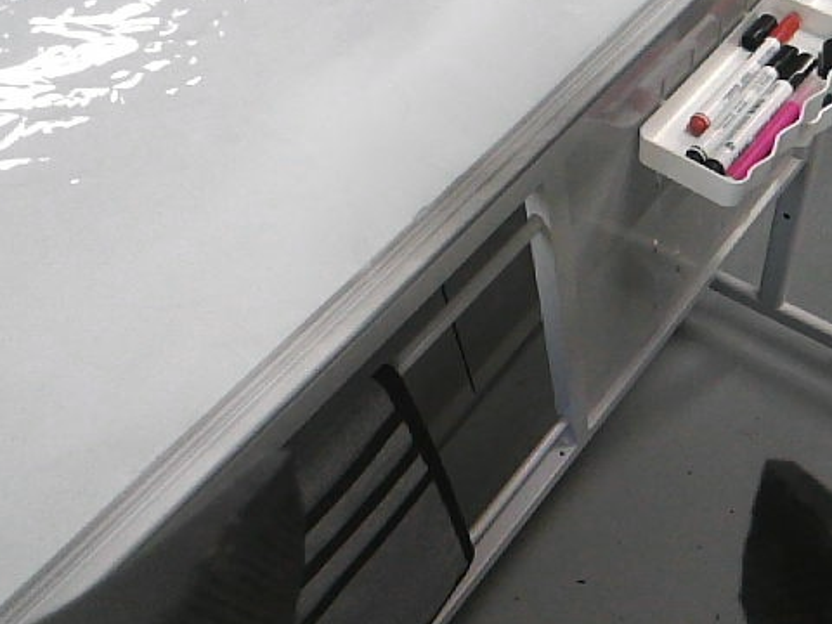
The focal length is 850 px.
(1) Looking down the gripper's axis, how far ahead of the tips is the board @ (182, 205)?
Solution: Measured along the approach axis, the fingertips are short of the board @ (182, 205) by 8.3 inches.
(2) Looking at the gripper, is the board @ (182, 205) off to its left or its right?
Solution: With the gripper as reference, the board @ (182, 205) sits to the left.
